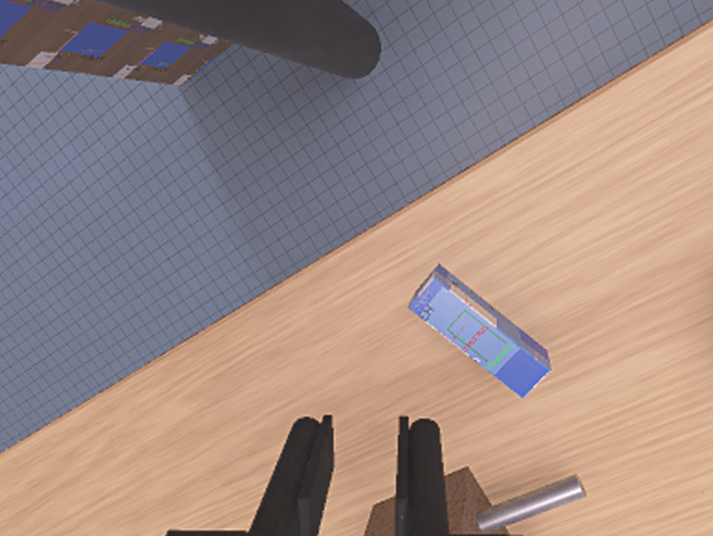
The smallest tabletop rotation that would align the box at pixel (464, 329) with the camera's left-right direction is 36 degrees.
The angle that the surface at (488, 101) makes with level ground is 0 degrees.
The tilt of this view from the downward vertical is 20 degrees.
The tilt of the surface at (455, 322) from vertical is 90 degrees.
